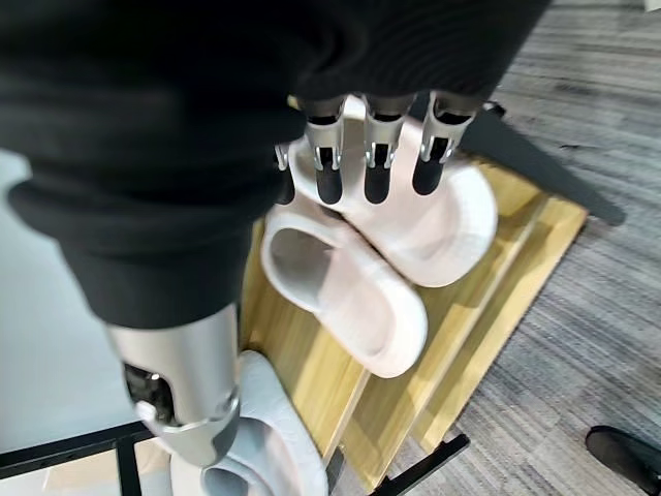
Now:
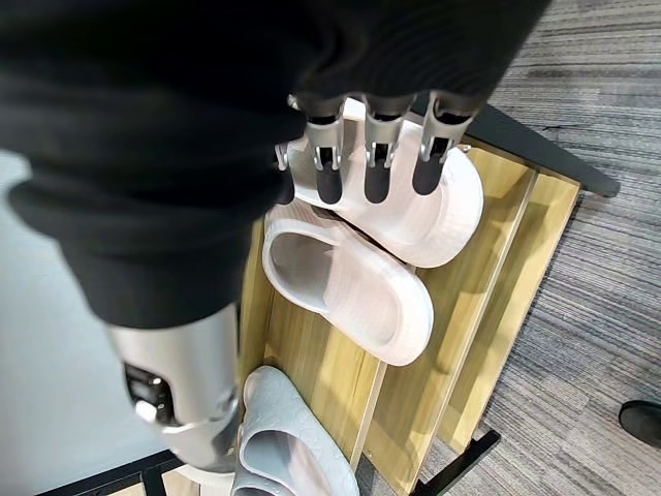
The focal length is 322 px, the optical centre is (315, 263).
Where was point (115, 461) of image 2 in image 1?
[91, 426]
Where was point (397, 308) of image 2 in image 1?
[390, 320]
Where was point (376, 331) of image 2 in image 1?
[366, 340]
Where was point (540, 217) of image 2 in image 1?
[543, 237]
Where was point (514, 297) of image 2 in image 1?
[504, 311]
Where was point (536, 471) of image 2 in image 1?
[499, 478]
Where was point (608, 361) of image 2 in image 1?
[585, 384]
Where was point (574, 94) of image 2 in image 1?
[598, 115]
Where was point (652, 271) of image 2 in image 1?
[641, 305]
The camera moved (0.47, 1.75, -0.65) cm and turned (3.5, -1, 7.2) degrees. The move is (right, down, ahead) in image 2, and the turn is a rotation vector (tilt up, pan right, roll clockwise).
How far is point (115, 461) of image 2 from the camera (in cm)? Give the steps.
In image 1: (91, 426)
Lens distortion: small
Without the rotation = (91, 426) rotated by (-3.5, 1, -7.2) degrees = (115, 477)
Disparity in y = 477 - 461 = 16 px
Pixels from centre = 477 - 263 = 214 px
Depth = (focal length × move down - pixels from centre × move ahead) / disparity = (322 × 1.75 - 214 × (-0.65)) / 16 = (563.5 - (-139.1)) / 16 = 702.6 / 16 = 43.9 cm
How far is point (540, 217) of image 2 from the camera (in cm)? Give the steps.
In image 1: (543, 237)
Lens distortion: small
Without the rotation = (543, 237) rotated by (-3.5, 1, -7.2) degrees = (546, 228)
Disparity in y = 228 - 217 = 11 px
Pixels from centre = 228 - 263 = -35 px
Depth = (focal length × move down - pixels from centre × move ahead) / disparity = (322 × 1.75 - (-35) × (-0.65)) / 11 = (563.5 - 22.75) / 11 = 540.75 / 11 = 49.2 cm
